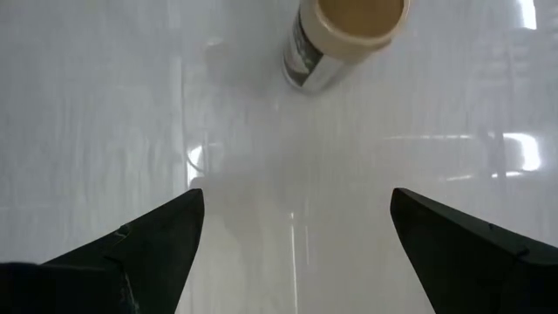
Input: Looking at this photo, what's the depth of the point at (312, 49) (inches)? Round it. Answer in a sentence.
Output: The point at (312, 49) sits 7 inches from the camera.
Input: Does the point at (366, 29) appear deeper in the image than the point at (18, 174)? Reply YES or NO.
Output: NO.
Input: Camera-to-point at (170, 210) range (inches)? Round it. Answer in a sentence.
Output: The point at (170, 210) appears at a camera distance of 3 inches.
